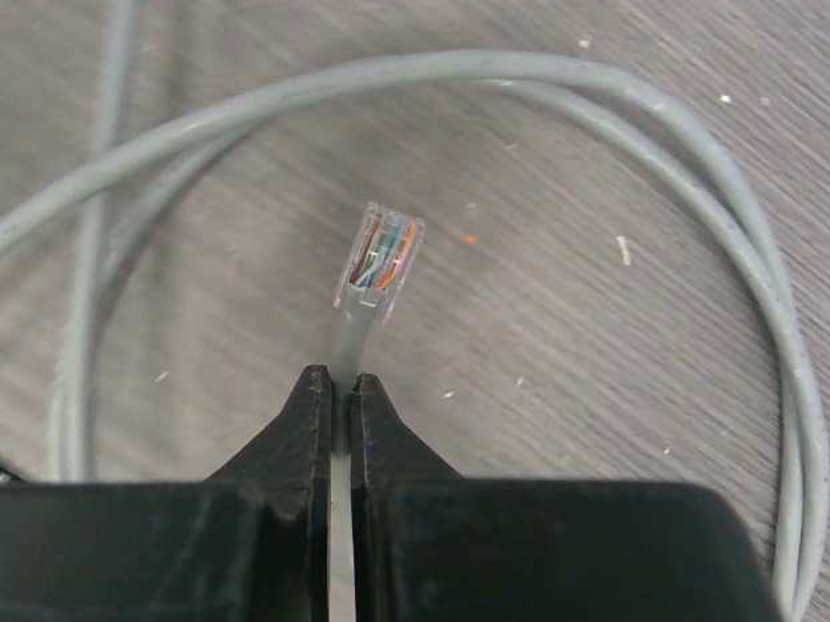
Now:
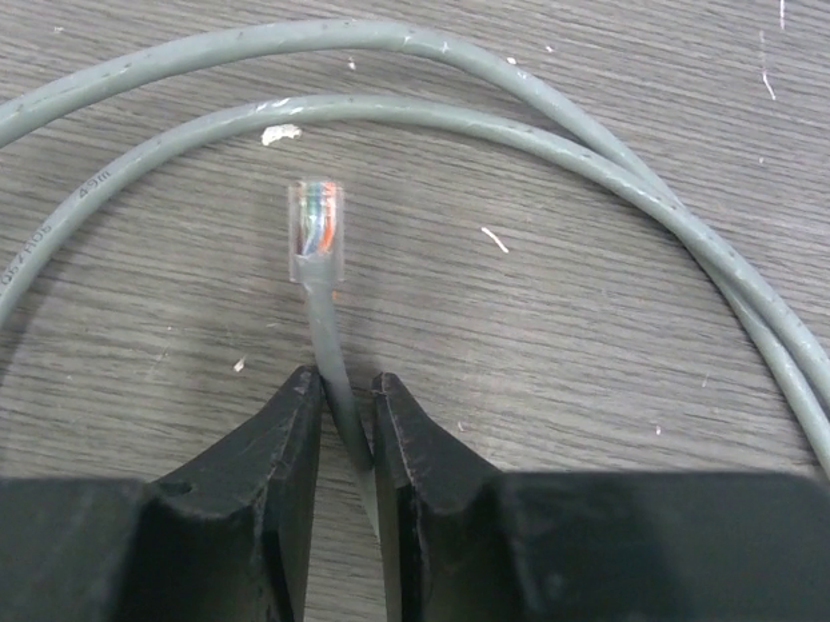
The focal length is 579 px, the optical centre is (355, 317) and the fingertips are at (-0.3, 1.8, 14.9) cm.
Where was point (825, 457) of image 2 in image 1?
[783, 524]
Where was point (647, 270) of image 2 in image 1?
[732, 328]
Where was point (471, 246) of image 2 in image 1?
[601, 247]
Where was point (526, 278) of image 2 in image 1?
[631, 292]
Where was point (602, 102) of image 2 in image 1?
[783, 171]
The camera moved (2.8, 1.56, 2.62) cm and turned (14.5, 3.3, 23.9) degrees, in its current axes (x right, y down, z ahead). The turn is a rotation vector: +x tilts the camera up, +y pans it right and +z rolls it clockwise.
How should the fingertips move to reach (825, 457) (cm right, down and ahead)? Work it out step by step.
In image 1: (783, 524)
Lens distortion: small
Without the rotation = (783, 524) rotated by (-14.5, -3.3, -23.9) degrees = (846, 485)
Disparity in y = 485 - 457 = 28 px
Pixels from centre = 485 - 317 = 168 px
Depth = (focal length * move down - pixels from centre * move ahead) / disparity = (579 * 1.56 - 168 * 2.62) / 28 = (903.24 - 440.16) / 28 = 463.08 / 28 = 16.5 cm
Right of the camera ~ 13.6 cm
Down from the camera ~ 4.0 cm
Offset = (right, down, depth) - fingertips = (13.6, 4.0, 16.5) - (-0.3, 1.8, 14.9) = (13.9, 2.2, 1.6) cm
Would the fingertips close on that exact spot? no
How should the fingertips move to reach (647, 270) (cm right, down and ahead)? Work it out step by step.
In image 1: (732, 328)
Lens distortion: small
Without the rotation = (732, 328) rotated by (-14.5, -3.3, -23.9) degrees = (691, 326)
Disparity in y = 326 - 270 = 56 px
Pixels from centre = 326 - 317 = 9 px
Depth = (focal length * move down - pixels from centre * move ahead) / disparity = (579 * 1.56 - 9 * 2.62) / 56 = (903.24 - 23.58) / 56 = 879.66 / 56 = 15.7 cm
Right of the camera = (x - centre x) * depth / focal length = (647 - 355) * 15.7 / 579 = 7.9 cm
Down from the camera = (y - centre y) * depth / focal length = (270 - 317) * 15.7 / 579 = -1.3 cm
Offset = (right, down, depth) - fingertips = (7.9, -1.3, 15.7) - (-0.3, 1.8, 14.9) = (8.2, -3.1, 0.8) cm
Would the fingertips close on that exact spot? no
